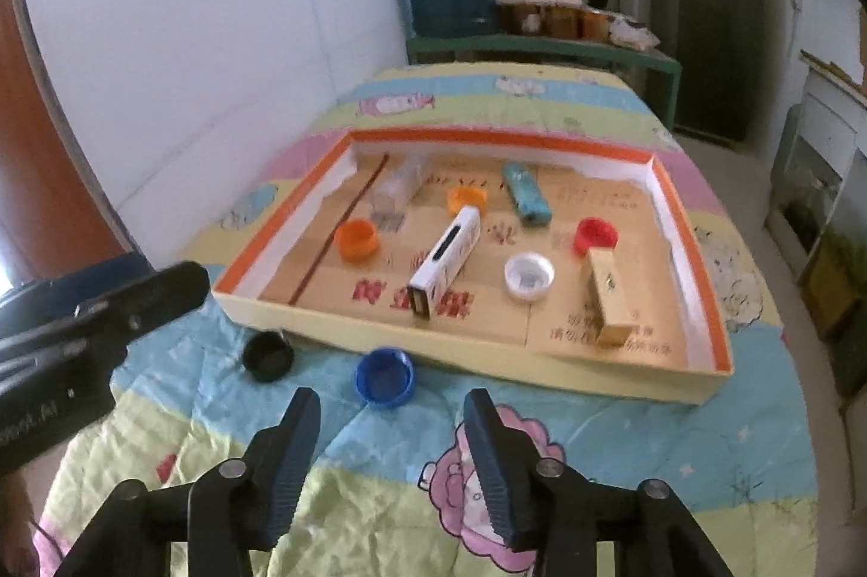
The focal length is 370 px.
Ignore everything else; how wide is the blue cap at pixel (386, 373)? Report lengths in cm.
3.1

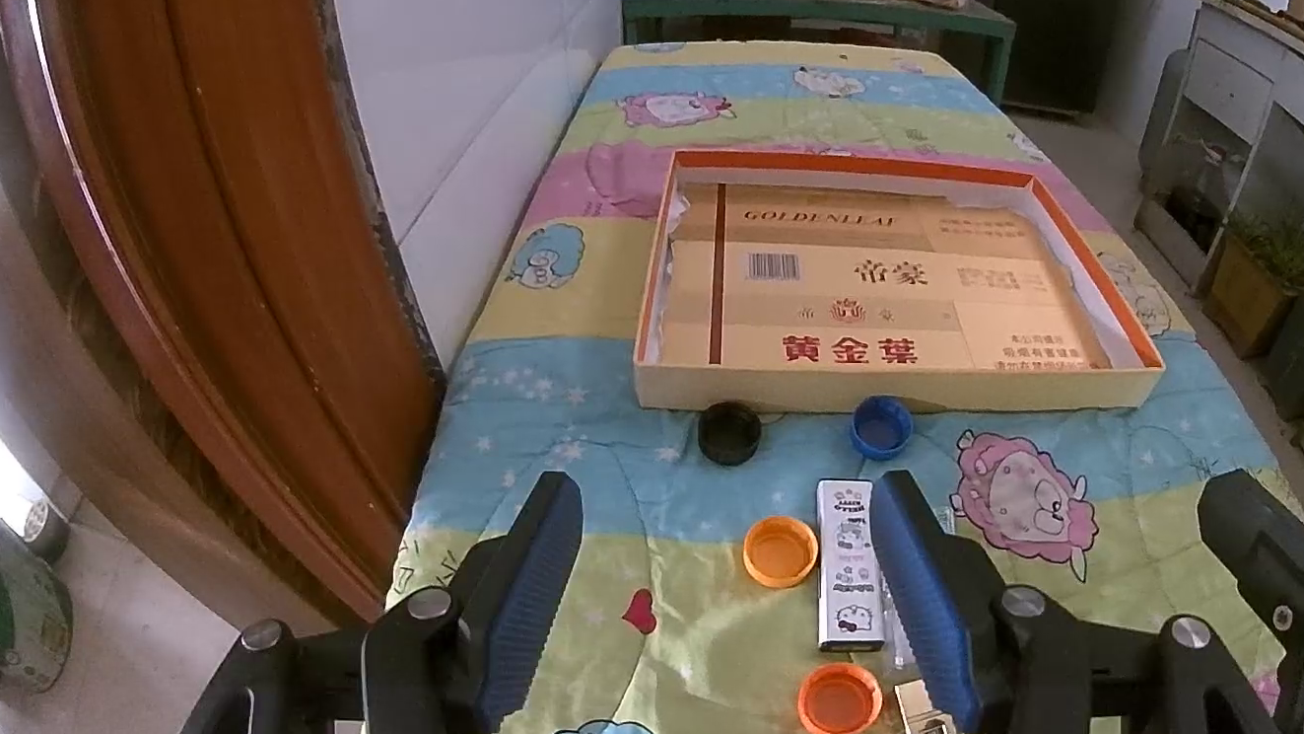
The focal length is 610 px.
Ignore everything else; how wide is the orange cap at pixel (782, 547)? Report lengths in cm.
3.1

